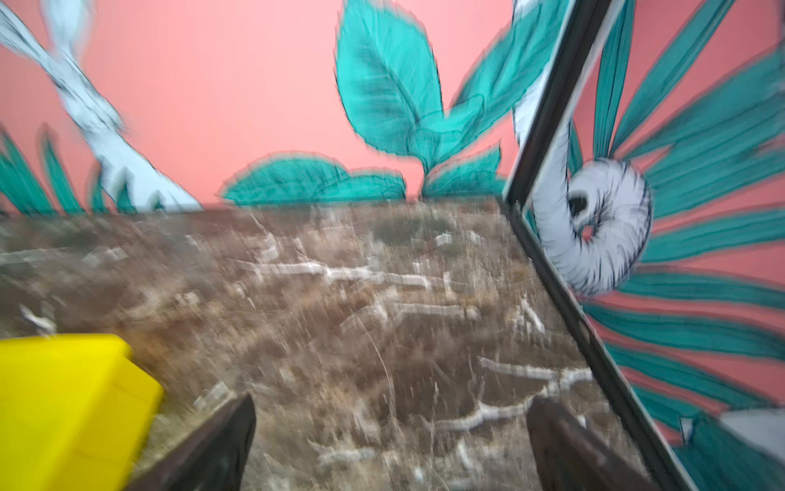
[INFO] the yellow bin at (83,420) left-right offset (inches): left 7.8
[INFO] measured depth of the yellow bin at (83,420) (inches): 7.1
